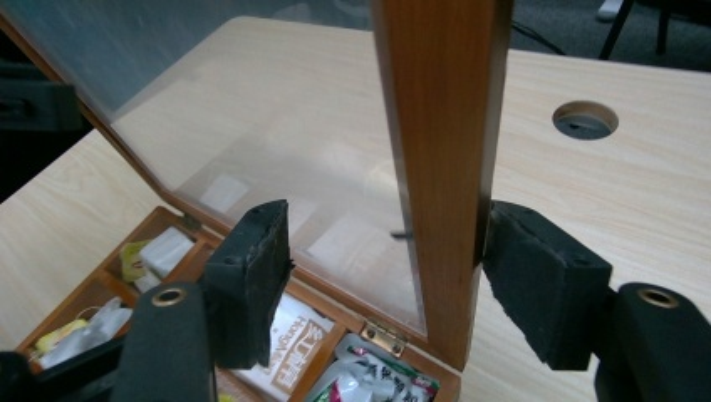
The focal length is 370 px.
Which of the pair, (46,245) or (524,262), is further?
(46,245)

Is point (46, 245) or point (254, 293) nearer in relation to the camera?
point (254, 293)

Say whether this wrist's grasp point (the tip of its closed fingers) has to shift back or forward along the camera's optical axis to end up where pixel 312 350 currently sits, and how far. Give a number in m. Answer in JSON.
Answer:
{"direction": "forward", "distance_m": 0.097}

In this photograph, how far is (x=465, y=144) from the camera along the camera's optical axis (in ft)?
0.210

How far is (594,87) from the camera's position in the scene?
328 mm

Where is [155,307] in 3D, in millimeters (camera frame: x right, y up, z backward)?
(-35, -19, -64)

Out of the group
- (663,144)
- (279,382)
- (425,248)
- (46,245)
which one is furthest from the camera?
(46,245)

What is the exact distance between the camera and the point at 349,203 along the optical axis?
0.384 ft

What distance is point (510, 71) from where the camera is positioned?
36.7 cm

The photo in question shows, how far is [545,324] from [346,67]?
2.52 inches

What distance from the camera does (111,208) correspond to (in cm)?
38.9

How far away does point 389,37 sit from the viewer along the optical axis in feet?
0.191

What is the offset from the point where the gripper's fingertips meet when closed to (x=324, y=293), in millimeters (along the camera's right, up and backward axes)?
(-27, -48, -101)

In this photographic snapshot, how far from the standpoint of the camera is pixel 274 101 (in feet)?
0.313

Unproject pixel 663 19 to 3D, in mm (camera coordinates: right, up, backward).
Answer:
(942, 555, -1108)

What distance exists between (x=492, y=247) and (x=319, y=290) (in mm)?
143

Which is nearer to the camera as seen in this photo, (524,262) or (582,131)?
(524,262)

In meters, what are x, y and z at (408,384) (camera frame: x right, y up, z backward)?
(0.027, -0.092, -0.182)

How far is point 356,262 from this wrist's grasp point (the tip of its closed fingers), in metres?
0.058

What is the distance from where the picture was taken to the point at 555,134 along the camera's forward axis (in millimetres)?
307

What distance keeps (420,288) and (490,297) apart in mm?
141

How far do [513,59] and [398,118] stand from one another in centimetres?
36.8

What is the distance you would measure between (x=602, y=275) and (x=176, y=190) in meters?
0.257

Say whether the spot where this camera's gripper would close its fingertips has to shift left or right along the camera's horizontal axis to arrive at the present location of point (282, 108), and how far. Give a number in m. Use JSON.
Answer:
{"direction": "left", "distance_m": 0.028}

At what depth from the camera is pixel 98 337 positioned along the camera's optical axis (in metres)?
0.242

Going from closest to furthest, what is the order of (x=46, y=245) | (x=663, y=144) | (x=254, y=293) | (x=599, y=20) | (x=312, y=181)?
1. (x=254, y=293)
2. (x=312, y=181)
3. (x=663, y=144)
4. (x=46, y=245)
5. (x=599, y=20)

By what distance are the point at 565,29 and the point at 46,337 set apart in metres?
1.640
